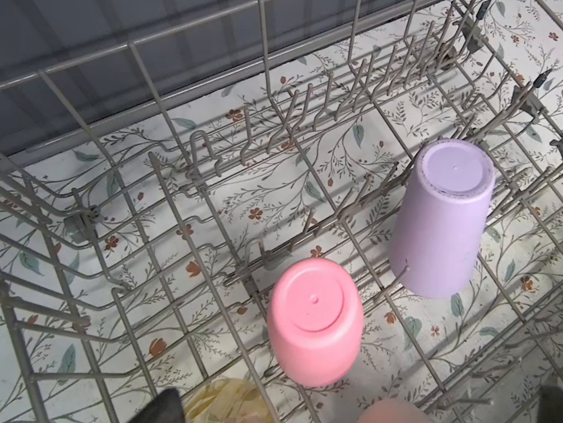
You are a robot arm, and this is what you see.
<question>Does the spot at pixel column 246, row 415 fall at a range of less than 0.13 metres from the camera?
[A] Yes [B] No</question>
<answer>[B] No</answer>
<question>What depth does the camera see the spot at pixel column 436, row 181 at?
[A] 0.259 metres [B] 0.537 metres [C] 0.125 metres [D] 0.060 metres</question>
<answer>[A] 0.259 metres</answer>
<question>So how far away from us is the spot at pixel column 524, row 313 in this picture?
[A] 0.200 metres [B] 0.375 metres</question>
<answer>[B] 0.375 metres</answer>
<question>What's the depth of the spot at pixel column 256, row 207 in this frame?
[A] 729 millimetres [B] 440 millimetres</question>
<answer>[B] 440 millimetres</answer>
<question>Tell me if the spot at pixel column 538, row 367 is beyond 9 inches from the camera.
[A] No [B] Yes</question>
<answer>[B] Yes</answer>
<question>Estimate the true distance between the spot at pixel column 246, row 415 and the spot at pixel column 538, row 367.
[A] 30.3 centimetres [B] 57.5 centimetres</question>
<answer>[A] 30.3 centimetres</answer>
